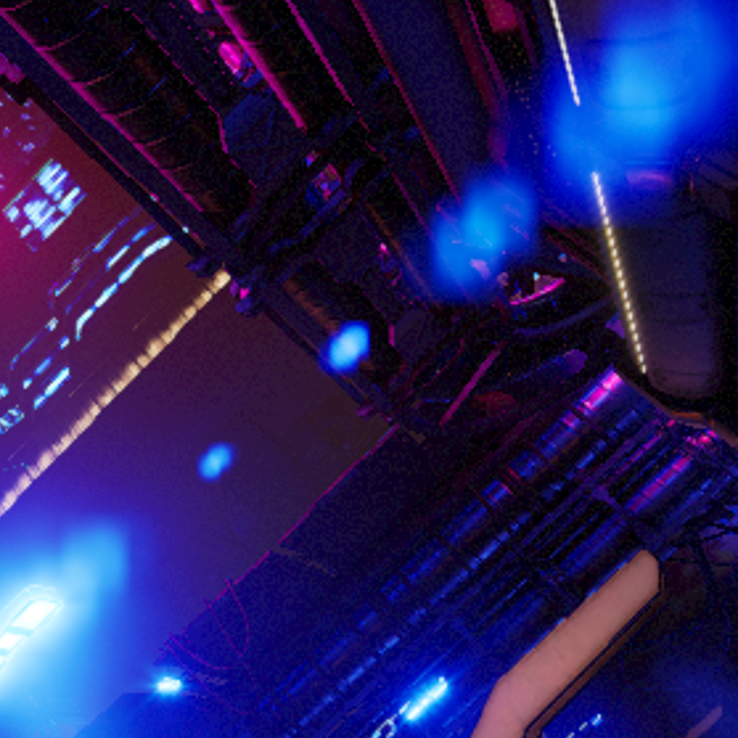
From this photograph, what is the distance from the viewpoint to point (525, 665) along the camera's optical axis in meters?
2.91

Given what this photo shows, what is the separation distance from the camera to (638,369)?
1046 cm

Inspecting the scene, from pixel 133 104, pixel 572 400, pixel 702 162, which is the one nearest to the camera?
pixel 702 162

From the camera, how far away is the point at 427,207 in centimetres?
1122

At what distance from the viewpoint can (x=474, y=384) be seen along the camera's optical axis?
50.5 ft

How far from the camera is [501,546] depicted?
23.4 meters

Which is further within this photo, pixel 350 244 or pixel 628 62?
pixel 350 244

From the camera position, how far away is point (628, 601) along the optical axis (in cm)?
288

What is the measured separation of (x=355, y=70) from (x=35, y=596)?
6786 mm

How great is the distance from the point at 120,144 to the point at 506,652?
1804 cm

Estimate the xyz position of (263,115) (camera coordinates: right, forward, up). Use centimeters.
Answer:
(-111, 860, 254)

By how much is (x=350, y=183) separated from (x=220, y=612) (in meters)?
13.8

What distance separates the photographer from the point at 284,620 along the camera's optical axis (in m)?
23.1

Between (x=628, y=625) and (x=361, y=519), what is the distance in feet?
64.6

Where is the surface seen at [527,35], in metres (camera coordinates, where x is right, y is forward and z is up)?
(1.51, 8.88, 3.29)

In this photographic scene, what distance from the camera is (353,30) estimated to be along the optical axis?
968cm

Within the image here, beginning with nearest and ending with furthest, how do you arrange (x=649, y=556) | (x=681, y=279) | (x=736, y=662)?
1. (x=649, y=556)
2. (x=681, y=279)
3. (x=736, y=662)

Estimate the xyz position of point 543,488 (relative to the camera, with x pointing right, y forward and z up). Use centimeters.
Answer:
(454, 2330, -326)

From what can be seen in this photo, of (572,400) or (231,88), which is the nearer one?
(231,88)

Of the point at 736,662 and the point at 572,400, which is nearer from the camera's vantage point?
the point at 572,400

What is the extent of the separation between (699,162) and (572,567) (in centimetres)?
1799

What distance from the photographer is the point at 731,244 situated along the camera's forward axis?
7.12m

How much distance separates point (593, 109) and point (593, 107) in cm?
3
